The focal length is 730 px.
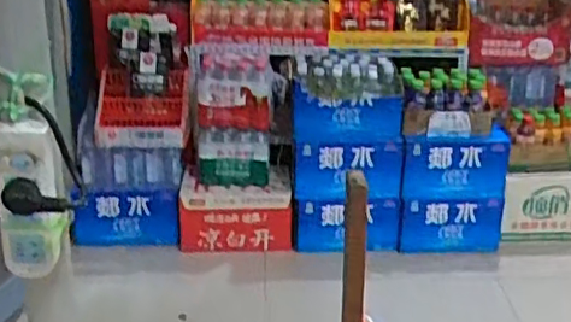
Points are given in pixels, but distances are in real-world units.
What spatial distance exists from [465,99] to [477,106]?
5.3 cm

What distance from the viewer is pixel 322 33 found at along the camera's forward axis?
2.801 metres

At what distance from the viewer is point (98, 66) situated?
286.0 centimetres

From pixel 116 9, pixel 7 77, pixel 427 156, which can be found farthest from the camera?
pixel 116 9

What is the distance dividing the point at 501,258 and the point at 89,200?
154.8cm

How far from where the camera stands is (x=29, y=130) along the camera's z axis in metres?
0.720

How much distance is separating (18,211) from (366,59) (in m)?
2.092

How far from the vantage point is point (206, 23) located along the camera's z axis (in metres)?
2.855

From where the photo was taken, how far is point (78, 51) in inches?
112.52

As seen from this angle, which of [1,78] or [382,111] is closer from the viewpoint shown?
[1,78]

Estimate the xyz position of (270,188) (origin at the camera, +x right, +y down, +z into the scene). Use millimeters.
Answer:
(-56, 103, 2740)

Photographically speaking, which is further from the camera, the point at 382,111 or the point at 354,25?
the point at 354,25

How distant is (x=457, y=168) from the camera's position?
2607 millimetres

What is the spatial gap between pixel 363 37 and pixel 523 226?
0.928 meters

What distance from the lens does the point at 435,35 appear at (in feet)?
9.314

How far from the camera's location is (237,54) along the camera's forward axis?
2776mm

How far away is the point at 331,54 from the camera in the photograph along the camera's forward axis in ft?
9.063

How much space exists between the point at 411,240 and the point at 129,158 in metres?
1.074

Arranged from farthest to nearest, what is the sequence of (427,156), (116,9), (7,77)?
(116,9) → (427,156) → (7,77)

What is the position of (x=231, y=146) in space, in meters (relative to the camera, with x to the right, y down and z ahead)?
(-0.200, -0.054, 2.744)

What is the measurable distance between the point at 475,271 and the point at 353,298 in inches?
75.57

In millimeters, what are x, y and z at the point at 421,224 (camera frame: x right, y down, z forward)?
(494, 233, 2664)

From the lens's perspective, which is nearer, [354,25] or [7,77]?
[7,77]
